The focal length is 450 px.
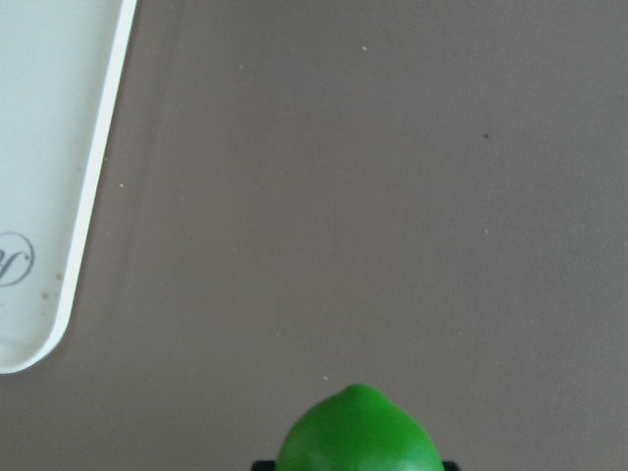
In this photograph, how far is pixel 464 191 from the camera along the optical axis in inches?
7.28

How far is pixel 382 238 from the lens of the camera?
19.0 centimetres

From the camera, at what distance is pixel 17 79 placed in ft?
0.710

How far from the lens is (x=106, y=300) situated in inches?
8.30

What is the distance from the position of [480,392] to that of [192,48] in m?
0.192

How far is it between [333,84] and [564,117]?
0.094 m

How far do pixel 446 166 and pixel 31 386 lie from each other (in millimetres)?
218

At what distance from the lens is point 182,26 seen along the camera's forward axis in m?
0.204

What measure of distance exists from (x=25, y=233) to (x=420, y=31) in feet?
0.661

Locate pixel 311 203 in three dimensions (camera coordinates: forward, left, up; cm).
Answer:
(19.5, 0.2, 1.3)

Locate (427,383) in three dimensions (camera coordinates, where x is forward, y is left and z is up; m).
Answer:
(0.187, -0.046, -0.062)

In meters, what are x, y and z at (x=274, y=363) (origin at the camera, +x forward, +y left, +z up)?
(0.198, 0.018, -0.057)

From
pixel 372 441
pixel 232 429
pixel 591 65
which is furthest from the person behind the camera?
pixel 232 429

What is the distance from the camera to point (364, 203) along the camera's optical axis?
0.191 m

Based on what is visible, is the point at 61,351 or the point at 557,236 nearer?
the point at 557,236

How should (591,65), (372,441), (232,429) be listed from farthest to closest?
(232,429)
(591,65)
(372,441)

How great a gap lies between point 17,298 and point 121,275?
54mm

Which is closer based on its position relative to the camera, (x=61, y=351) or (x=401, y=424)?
(x=401, y=424)

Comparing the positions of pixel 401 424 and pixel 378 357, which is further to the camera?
pixel 378 357

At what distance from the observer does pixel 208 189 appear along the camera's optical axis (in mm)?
202

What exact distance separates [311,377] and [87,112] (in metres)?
0.158

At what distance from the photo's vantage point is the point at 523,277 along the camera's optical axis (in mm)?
181

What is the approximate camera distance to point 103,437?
8.32 inches
